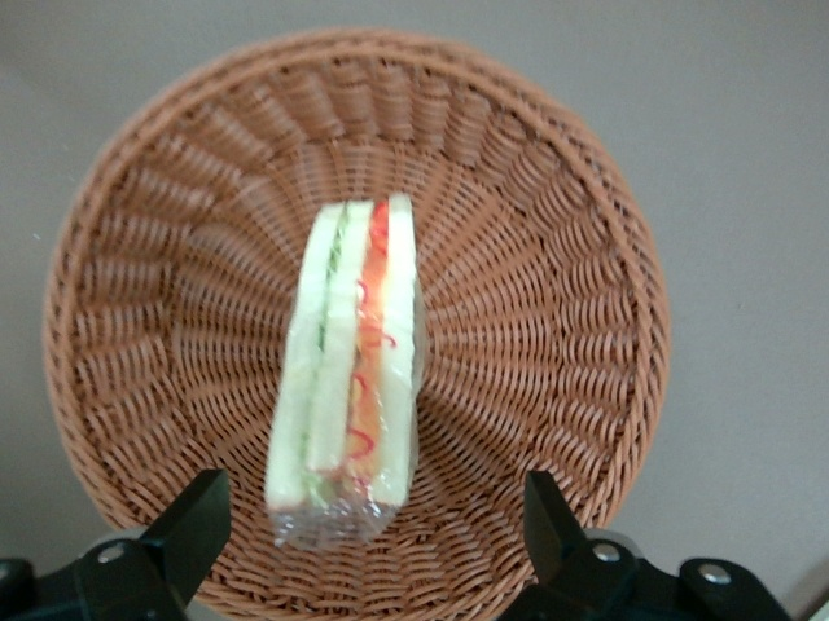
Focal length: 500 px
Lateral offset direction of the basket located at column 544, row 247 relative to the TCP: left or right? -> right
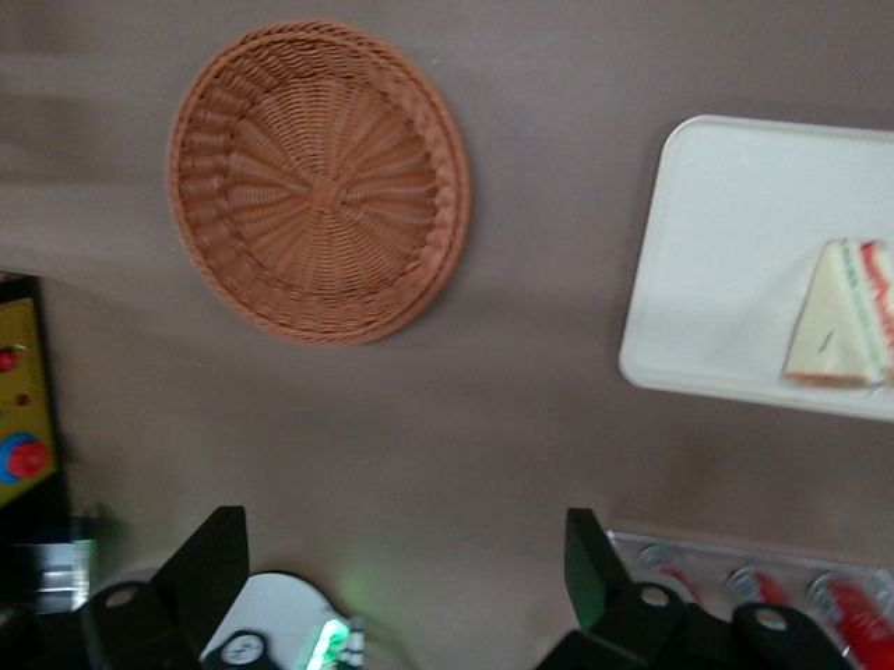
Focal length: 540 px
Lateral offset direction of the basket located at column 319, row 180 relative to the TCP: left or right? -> left
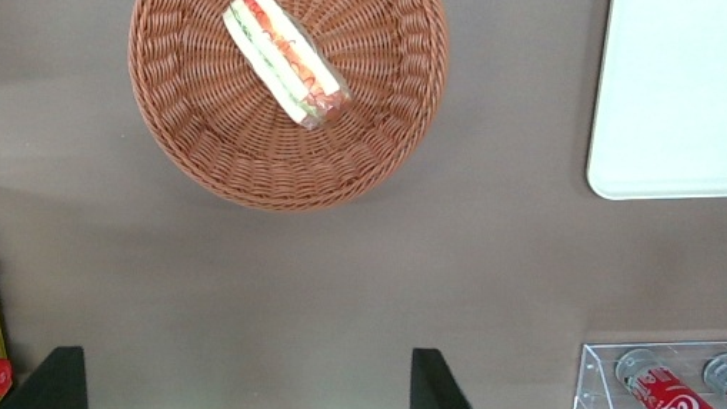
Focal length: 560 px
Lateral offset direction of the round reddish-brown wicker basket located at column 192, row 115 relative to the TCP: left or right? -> left
